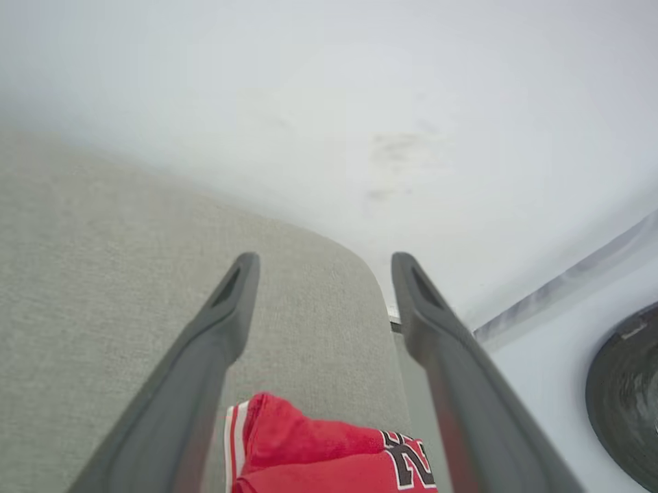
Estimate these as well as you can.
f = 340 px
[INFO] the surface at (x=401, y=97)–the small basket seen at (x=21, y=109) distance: small basket not found
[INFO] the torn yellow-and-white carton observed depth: not found
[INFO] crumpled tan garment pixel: no crumpled tan garment in this image
